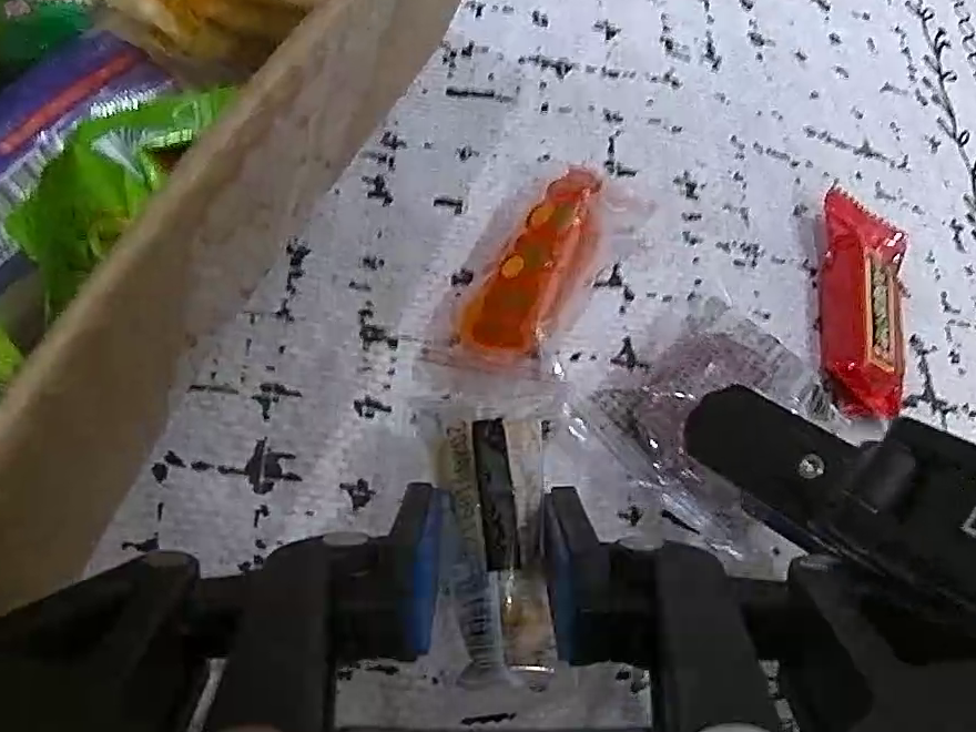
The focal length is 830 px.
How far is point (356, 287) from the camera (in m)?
0.203
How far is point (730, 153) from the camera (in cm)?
25.2
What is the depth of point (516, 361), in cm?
19.7
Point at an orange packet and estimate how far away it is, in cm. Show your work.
Position in the image: (529, 266)
Endpoints: (474, 247), (581, 311)
Size in the image = sqrt((581 - 474)^2 + (311 - 247)^2) = 125 px
Physical size ≈ 3.3 cm
Depth = focal length * physical size / size in the image = 830 * 3.3 / 125 = 21.9 cm
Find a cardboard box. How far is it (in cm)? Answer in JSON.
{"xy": [280, 101], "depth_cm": 11.1}
